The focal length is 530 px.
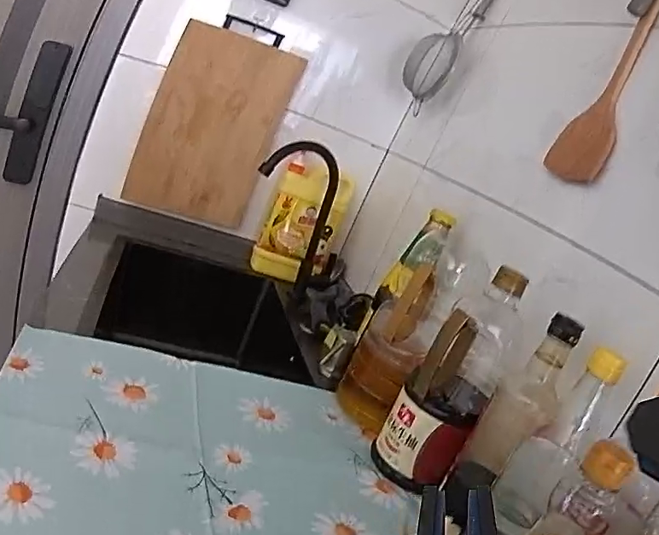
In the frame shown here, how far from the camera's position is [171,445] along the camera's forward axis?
1.548ft

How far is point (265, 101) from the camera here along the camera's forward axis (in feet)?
3.285

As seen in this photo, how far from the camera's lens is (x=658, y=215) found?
17.46 inches

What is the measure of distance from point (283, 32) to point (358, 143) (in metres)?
0.289

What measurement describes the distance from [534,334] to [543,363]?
0.328ft

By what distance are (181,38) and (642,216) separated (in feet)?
2.776

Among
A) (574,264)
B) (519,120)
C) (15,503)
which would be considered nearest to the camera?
(15,503)

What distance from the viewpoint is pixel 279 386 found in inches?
25.99

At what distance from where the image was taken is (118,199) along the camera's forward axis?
100.8 cm

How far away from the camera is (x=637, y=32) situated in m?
0.525

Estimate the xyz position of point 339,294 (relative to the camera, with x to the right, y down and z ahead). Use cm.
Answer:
(1.8, 5.0, 96.5)

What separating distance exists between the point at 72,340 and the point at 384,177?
2.345 ft

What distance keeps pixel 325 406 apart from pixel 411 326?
0.152 meters

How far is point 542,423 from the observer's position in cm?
44.0

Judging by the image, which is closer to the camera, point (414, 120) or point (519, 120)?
point (519, 120)

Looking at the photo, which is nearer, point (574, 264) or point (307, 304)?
point (574, 264)

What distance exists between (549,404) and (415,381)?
0.149m

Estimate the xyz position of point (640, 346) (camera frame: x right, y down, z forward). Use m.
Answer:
(0.282, 0.065, 0.418)

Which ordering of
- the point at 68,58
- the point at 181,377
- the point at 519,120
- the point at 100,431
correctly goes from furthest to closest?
the point at 68,58 → the point at 519,120 → the point at 181,377 → the point at 100,431

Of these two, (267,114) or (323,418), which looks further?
(267,114)

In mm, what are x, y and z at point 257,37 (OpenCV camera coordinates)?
(-161, -451, 966)

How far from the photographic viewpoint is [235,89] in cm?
97.7

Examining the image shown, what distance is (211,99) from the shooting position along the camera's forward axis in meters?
0.972
